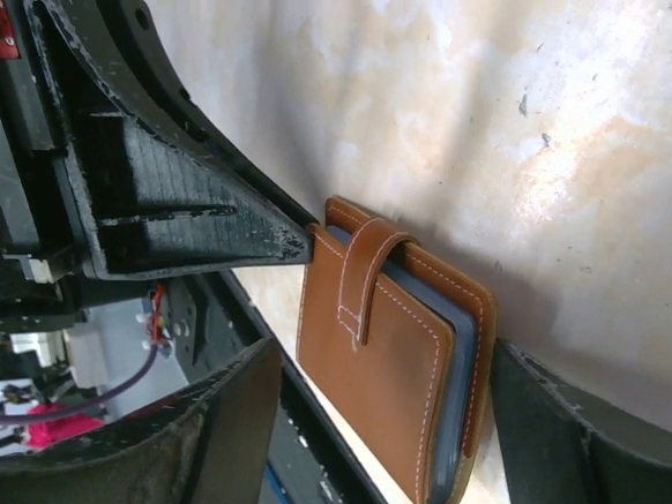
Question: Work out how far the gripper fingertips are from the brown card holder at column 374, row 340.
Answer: 20 mm

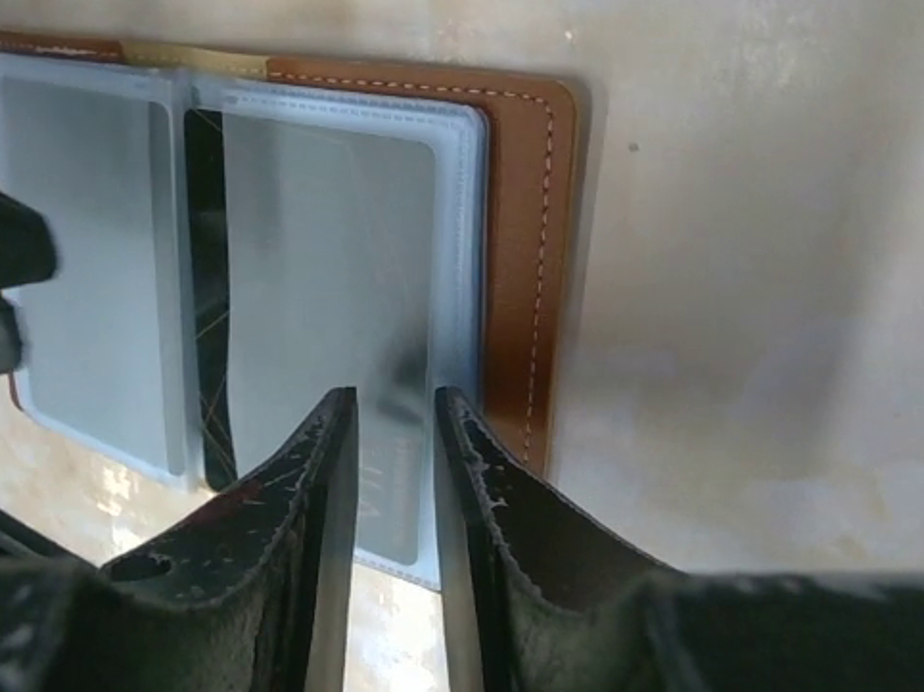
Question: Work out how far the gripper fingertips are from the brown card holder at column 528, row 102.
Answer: 57 mm

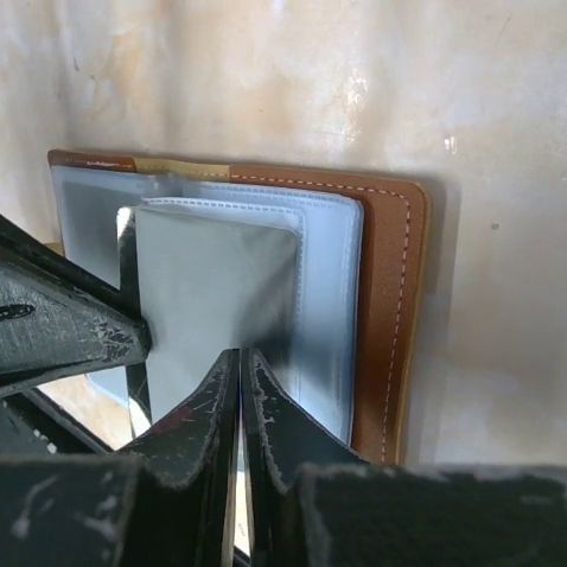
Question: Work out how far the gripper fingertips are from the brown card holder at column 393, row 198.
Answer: 63 mm

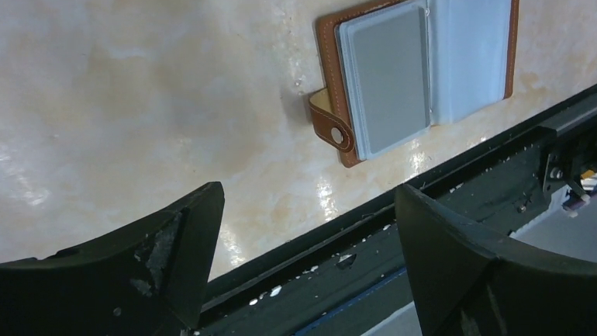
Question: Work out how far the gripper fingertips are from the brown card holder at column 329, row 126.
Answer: 56 mm

